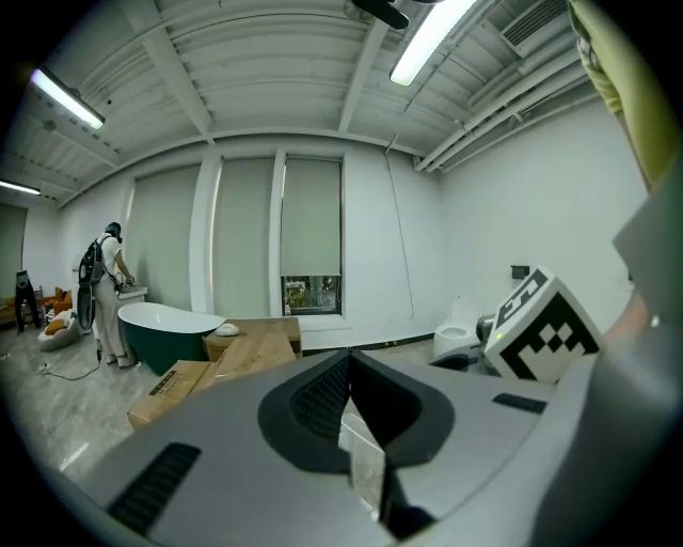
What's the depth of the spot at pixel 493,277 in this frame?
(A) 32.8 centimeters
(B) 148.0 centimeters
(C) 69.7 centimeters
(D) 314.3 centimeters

(B) 148.0 centimeters

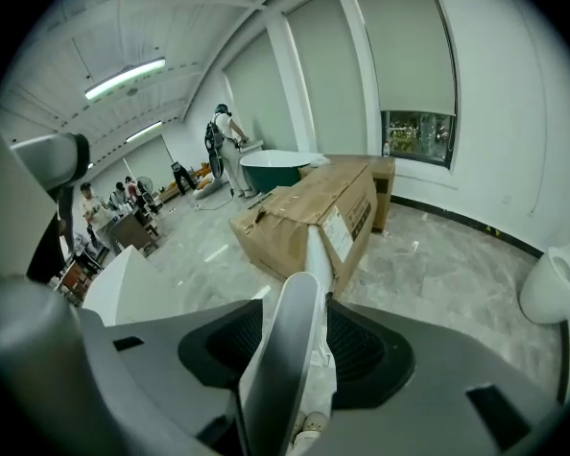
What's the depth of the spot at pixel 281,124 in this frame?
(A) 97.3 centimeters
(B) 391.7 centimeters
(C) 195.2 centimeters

(C) 195.2 centimeters

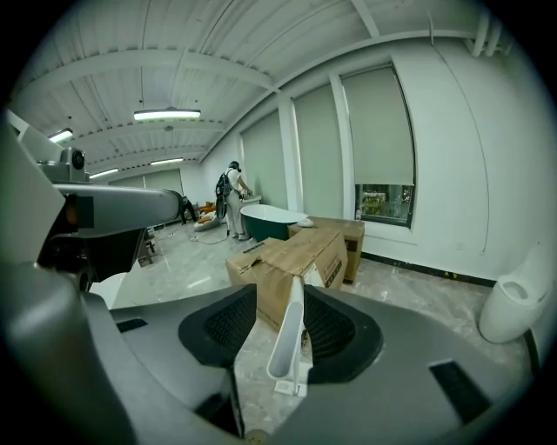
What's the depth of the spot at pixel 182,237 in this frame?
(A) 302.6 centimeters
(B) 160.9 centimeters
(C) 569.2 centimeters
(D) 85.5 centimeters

(A) 302.6 centimeters

